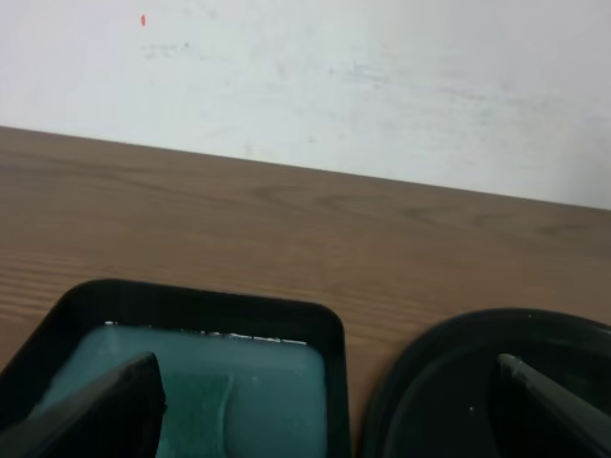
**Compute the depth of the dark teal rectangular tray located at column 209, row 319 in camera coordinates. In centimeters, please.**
30.7 centimeters

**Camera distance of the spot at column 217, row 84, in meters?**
0.577 meters

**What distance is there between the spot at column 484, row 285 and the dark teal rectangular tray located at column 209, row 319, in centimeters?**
27.9 centimeters

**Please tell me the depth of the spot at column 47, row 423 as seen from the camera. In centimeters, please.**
6.3 centimeters

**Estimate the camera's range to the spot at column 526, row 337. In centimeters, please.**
34.5 centimeters

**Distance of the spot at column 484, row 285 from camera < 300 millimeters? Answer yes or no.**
no

